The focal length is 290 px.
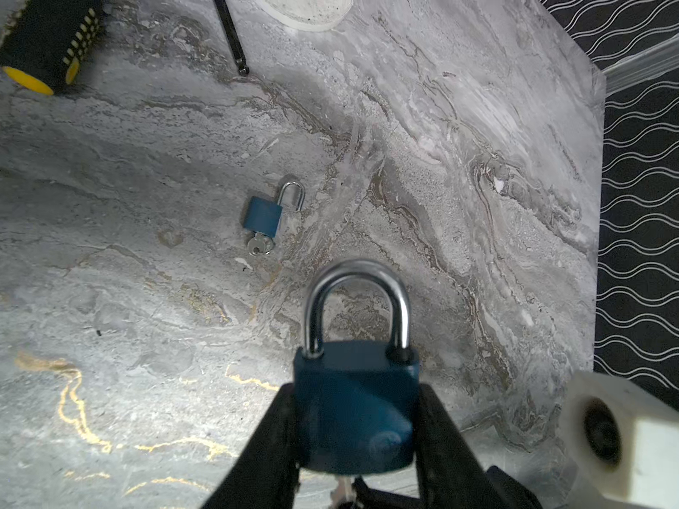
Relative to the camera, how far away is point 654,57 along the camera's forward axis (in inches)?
18.59

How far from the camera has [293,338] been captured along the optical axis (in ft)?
0.798

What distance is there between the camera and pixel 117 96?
7.55 inches

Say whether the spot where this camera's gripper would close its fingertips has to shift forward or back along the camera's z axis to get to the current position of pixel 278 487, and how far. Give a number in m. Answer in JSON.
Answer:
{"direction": "back", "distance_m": 0.018}

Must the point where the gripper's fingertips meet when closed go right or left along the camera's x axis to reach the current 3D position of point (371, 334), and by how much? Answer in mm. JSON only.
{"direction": "right", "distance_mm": 26}

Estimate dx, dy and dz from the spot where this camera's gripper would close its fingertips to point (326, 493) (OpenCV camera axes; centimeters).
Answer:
(-1.6, 14.4, 15.9)

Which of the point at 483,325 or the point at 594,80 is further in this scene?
the point at 594,80

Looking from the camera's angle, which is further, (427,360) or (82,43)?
(427,360)

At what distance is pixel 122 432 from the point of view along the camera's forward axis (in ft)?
0.645

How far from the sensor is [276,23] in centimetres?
23.6

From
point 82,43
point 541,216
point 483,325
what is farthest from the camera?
point 541,216

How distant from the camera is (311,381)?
82mm

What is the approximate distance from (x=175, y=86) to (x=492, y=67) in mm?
381

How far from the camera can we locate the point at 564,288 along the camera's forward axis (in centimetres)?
43.0

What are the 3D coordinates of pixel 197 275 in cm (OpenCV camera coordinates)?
(-10.1, 1.3, 21.3)

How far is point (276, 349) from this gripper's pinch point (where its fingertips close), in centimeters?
15.3

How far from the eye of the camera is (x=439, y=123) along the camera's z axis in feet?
1.037

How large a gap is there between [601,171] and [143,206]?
0.767 metres

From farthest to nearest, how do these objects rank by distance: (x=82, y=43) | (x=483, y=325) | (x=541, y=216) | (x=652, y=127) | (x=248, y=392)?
(x=652, y=127)
(x=541, y=216)
(x=483, y=325)
(x=248, y=392)
(x=82, y=43)

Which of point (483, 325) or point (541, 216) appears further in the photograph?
point (541, 216)

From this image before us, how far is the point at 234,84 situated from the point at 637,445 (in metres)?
0.286

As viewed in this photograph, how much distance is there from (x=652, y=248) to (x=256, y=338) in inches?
25.53

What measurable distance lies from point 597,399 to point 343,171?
0.730 ft

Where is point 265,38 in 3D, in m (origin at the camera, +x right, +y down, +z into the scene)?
(-0.060, -0.168, 0.232)

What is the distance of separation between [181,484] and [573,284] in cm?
54.9

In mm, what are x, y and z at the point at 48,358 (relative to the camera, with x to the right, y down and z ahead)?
(-168, 56, 181)

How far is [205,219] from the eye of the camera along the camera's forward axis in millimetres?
215
